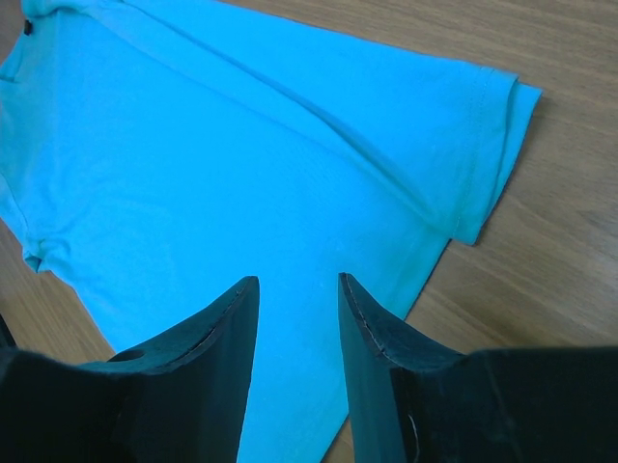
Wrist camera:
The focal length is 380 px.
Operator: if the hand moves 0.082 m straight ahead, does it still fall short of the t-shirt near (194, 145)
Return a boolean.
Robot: True
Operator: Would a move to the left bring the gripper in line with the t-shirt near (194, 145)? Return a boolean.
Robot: True
